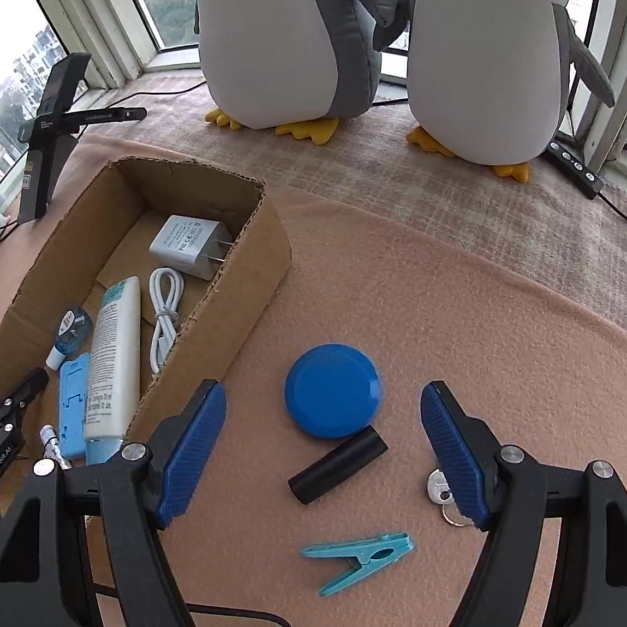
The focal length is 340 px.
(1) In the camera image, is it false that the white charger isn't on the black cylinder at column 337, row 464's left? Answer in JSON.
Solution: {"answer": "yes"}
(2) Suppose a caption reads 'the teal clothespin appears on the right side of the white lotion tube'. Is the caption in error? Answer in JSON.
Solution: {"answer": "no"}
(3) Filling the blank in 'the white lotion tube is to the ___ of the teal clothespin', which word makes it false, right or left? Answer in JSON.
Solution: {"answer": "right"}
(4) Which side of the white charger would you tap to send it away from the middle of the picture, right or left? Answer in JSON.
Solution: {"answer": "right"}
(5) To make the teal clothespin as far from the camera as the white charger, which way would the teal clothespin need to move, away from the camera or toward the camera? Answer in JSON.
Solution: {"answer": "away from the camera"}
